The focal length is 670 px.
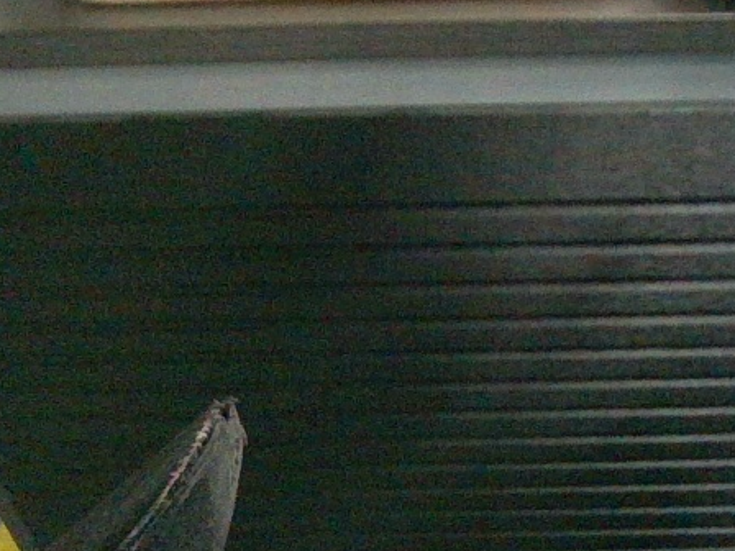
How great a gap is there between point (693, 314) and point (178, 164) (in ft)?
0.875

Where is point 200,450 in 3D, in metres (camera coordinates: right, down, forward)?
(-0.021, 0.022, 0.088)

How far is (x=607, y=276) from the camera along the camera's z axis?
323mm

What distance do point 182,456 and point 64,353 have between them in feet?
1.086

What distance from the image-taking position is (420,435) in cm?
38.8

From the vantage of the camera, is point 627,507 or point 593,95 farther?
point 627,507

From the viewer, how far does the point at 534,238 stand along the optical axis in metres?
0.317

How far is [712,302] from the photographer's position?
32.3cm

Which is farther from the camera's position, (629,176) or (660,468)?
(660,468)

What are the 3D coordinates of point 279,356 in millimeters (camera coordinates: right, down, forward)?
(-47, 44, 367)

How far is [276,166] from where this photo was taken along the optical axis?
12.21 inches

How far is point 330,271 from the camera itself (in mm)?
336

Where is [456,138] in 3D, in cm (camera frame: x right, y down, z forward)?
(4.0, -6.2, 29.2)

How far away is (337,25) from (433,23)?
0.044 metres

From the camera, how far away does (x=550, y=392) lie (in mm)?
363

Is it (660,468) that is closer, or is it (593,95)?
(593,95)

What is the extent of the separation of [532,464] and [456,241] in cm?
15.9

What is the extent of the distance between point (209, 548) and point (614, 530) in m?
0.404

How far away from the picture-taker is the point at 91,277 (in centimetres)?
35.7

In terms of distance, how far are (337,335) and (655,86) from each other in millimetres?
199

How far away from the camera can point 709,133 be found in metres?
0.275
